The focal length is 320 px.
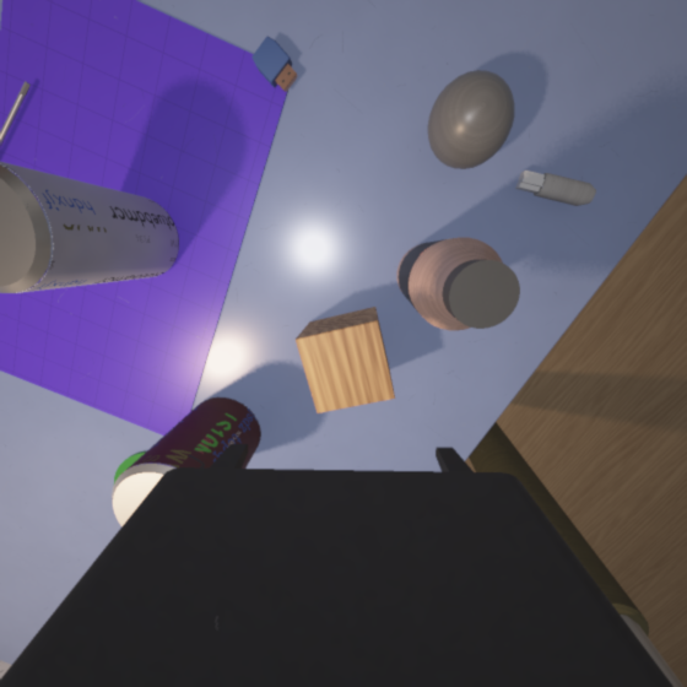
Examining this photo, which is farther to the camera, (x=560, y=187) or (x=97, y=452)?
(x=97, y=452)

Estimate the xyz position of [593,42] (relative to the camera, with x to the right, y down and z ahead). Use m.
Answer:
(0.171, -0.207, 0.216)

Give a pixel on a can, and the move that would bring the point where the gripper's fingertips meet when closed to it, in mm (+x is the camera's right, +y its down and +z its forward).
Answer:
[188,449], offset (-112, 31, 91)

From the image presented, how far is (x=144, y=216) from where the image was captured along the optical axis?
0.751 ft

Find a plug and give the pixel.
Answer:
(556, 188)

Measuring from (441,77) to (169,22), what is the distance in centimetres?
20.1

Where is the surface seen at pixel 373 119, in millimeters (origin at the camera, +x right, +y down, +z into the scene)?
(23, -169, 238)

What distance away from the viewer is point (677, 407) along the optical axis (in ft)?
3.22

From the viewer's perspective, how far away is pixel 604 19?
212mm

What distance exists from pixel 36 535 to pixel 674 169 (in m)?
0.73

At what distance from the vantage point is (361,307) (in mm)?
278

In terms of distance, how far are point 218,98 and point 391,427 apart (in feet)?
1.02

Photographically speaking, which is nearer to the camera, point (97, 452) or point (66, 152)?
point (66, 152)

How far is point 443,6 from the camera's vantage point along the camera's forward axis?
217 mm

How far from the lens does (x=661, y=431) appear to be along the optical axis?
100.7cm

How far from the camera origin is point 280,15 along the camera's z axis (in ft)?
0.74

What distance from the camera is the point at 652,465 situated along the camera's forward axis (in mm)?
1043

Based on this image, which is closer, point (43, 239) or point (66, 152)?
point (43, 239)

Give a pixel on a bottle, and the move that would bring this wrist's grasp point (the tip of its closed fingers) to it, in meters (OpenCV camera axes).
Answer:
(464,288), offset (0.054, -0.070, -0.001)

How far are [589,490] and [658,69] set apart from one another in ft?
4.19

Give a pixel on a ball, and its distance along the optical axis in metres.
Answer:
(471, 119), 0.189 metres

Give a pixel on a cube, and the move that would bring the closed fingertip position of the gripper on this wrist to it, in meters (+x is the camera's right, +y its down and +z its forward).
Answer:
[345,361], offset (0.002, -0.034, 0.090)
